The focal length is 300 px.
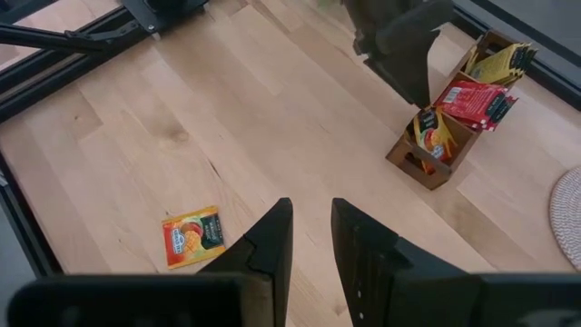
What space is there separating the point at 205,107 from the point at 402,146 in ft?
0.983

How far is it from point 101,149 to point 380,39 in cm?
42.3

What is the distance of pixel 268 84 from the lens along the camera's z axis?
48.1 cm

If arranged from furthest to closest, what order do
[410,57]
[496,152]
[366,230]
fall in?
1. [496,152]
2. [410,57]
3. [366,230]

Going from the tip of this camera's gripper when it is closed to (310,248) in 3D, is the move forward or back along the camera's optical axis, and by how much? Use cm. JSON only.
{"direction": "forward", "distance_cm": 27.5}

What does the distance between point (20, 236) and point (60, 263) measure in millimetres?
75

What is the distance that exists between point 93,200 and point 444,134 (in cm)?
49.9

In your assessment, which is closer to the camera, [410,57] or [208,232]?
[410,57]

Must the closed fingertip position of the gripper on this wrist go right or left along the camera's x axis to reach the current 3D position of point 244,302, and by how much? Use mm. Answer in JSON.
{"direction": "left", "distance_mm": 16}

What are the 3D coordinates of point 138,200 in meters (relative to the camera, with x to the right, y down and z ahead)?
(-0.214, 0.054, 0.415)

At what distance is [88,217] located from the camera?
409 mm

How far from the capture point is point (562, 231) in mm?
379

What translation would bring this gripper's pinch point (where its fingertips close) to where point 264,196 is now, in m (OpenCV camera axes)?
(-0.046, 0.030, 0.303)

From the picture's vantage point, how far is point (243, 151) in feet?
1.439

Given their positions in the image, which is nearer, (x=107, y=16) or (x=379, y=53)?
(x=379, y=53)

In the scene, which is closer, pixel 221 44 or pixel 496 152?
pixel 496 152

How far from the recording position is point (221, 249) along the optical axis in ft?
1.263

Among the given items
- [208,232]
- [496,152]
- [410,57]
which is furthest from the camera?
[496,152]

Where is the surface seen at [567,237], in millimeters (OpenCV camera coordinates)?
(356, 97, 375)

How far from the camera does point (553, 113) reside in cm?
44.5

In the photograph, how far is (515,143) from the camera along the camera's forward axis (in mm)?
431

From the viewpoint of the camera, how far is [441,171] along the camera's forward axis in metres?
0.363

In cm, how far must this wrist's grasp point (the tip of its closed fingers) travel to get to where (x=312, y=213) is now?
29.8

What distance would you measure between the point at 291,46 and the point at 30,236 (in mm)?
480

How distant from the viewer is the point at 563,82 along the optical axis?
17.47 inches

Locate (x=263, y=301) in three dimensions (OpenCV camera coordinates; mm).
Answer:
(-4, 23, 48)

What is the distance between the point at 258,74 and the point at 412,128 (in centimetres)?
25.7
